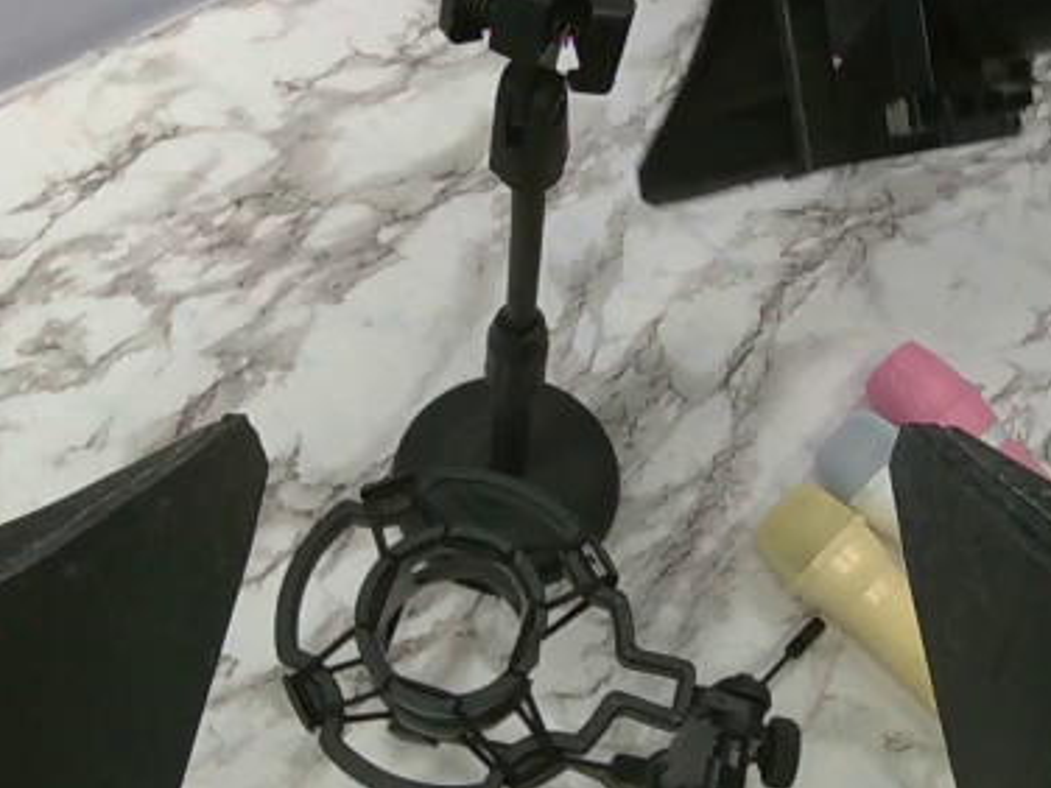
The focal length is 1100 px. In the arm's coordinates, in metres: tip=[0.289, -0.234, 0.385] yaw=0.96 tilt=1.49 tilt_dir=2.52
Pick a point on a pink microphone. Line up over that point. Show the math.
Pink microphone: at (912, 389)
Spot straight below the gripper: (530, 767)
Offset right in the image ≈ 0.186 m
Offset up in the image ≈ 0.217 m
Image right, in the arm's axes = (cos(yaw), sin(yaw)) = (cos(0.96), sin(0.96)) = (0.574, 0.819)
Image up, in the arm's axes = (-sin(yaw), cos(yaw)) = (-0.819, 0.574)
Move = offset right · image right + offset up · image up = 0.186 · (0.574, 0.819) + 0.217 · (-0.819, 0.574) = (-0.071, 0.277) m
New position = tip + move = (0.289, -0.234) + (-0.071, 0.277) = (0.218, 0.043) m
Distance to move = √((-0.071)² + 0.277²) = 0.286 m
Lined up already (within 0.02 m)? 0.286 ≥ 0.02, so no
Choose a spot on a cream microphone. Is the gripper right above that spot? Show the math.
Cream microphone: at (820, 543)
Spot straight below the gripper: (530, 767)
Offset right in the image ≈ 0.129 m
Offset up in the image ≈ 0.131 m
Image right, in the arm's axes = (cos(yaw), sin(yaw)) = (cos(0.96), sin(0.96)) = (0.574, 0.819)
Image up, in the arm's axes = (-sin(yaw), cos(yaw)) = (-0.819, 0.574)
Move = offset right · image right + offset up · image up = 0.129 · (0.574, 0.819) + 0.131 · (-0.819, 0.574) = (-0.033, 0.181) m
New position = tip + move = (0.289, -0.234) + (-0.033, 0.181) = (0.256, -0.053) m
Distance to move = √((-0.033)² + 0.181²) = 0.184 m
Lined up (within 0.02 m)? 0.184 ≥ 0.02, so no
